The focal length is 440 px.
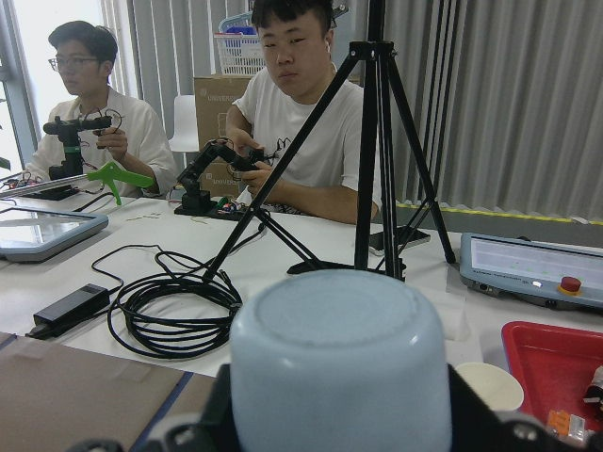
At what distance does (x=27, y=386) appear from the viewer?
46.3 cm

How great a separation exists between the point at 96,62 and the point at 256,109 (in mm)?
627

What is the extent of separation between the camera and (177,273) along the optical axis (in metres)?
0.799

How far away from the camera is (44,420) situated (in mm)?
421

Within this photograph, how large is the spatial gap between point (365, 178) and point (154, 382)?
38.4cm

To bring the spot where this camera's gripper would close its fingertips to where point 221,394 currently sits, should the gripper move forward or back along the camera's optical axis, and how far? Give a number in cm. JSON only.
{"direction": "back", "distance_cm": 3.0}

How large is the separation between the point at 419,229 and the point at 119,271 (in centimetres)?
66.9

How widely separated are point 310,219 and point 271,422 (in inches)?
40.65

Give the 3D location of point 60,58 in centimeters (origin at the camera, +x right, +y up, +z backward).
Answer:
(-82.6, 57.0, -148.6)

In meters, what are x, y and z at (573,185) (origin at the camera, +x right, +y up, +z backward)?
(1.894, 0.288, -3.067)

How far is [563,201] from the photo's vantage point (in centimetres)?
313.3

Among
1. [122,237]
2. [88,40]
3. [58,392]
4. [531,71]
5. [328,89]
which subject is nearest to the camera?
[58,392]

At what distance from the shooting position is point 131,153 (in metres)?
1.584

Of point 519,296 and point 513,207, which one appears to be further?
point 513,207

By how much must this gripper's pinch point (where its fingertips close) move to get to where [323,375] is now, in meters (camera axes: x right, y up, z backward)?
(-0.007, 0.025, 0.065)

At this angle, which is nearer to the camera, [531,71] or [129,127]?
[129,127]

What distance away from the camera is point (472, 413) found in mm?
118

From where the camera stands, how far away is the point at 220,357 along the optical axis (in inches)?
24.77

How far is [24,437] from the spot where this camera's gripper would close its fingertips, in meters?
0.389

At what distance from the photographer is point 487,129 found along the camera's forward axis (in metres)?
3.069

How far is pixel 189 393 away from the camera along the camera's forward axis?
458mm

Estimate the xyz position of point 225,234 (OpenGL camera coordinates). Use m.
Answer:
(-0.183, -0.019, -1.031)

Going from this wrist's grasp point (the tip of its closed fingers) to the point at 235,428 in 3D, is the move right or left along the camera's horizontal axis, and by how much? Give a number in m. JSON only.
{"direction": "left", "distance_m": 0.032}

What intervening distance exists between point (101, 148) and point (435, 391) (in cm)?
141.8

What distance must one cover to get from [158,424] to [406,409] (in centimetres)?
38.9

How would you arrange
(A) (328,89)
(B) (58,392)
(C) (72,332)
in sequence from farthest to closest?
(C) (72,332)
(A) (328,89)
(B) (58,392)

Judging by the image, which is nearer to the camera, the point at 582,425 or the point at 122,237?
the point at 582,425
